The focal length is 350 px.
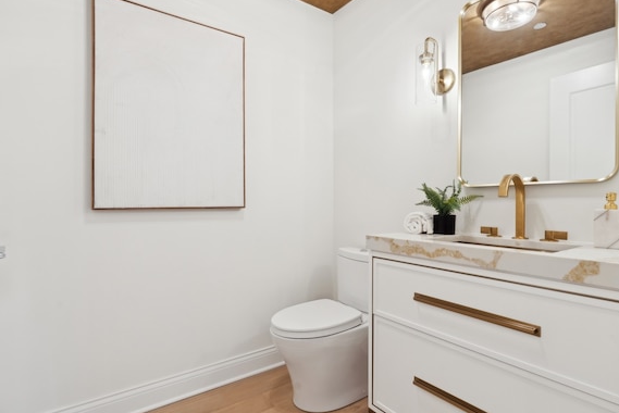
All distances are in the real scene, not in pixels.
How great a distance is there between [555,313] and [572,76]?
3.27 ft

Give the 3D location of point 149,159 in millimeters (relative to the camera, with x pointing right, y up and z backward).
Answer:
(-817, 241, -1777)

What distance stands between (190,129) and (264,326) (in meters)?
1.28

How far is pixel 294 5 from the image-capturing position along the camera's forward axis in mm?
2360

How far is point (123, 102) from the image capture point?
1.70 m

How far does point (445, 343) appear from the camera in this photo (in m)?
1.27

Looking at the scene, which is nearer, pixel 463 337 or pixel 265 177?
pixel 463 337

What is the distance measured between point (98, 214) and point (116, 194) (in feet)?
0.43

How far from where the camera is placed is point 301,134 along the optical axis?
241 cm

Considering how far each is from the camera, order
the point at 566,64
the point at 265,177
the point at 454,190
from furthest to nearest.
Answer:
1. the point at 265,177
2. the point at 454,190
3. the point at 566,64

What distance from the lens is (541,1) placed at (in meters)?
1.50

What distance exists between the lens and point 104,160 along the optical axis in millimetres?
1657

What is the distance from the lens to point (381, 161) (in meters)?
2.20

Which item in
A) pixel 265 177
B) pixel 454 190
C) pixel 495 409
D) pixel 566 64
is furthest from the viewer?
pixel 265 177

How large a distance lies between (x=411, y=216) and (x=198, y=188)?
45.4 inches

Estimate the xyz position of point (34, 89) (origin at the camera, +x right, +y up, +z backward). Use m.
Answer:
(-1.20, 0.51, -1.52)

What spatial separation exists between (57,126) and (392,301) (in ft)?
5.50

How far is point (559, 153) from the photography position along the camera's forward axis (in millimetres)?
1445

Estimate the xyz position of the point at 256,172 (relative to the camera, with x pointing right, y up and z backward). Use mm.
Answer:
(-336, 215, -2199)

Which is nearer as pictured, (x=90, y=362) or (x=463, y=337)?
(x=463, y=337)

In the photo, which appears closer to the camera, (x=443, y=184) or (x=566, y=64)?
(x=566, y=64)

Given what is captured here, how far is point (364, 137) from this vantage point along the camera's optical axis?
2311mm

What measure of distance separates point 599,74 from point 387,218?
116 cm
